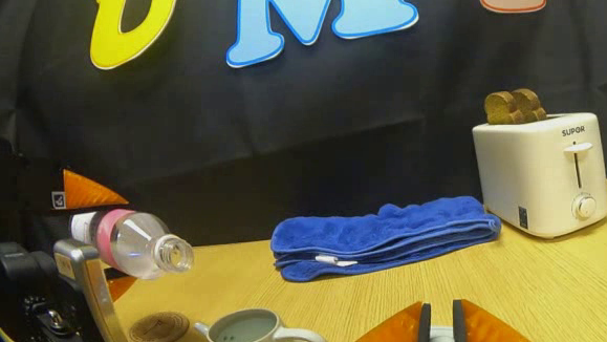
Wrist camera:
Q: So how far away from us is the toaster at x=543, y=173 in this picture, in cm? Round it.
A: 32 cm
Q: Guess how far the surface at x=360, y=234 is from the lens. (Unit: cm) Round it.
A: 50 cm
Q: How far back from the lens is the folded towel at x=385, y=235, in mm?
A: 464 mm
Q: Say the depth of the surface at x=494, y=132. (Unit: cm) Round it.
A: 43 cm
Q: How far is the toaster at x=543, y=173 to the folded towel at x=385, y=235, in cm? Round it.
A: 24 cm
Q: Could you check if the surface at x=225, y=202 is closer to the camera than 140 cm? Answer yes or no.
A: yes
